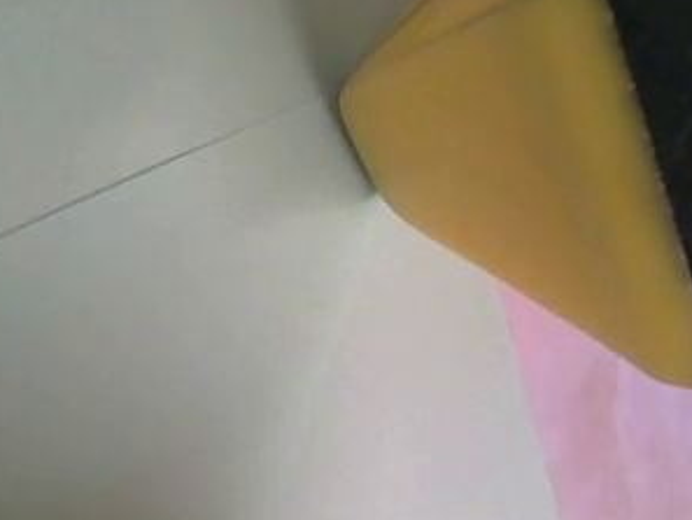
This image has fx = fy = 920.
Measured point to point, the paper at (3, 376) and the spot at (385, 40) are 5.0cm apart.
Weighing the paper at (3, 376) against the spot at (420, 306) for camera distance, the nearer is the paper at (3, 376).
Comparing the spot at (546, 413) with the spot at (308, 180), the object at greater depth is the spot at (546, 413).
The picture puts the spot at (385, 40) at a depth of 9.6cm.
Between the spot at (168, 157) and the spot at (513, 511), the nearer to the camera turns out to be the spot at (168, 157).
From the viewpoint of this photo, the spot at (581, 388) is 12.4cm away.
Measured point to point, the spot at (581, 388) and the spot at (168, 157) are 6.7cm apart.
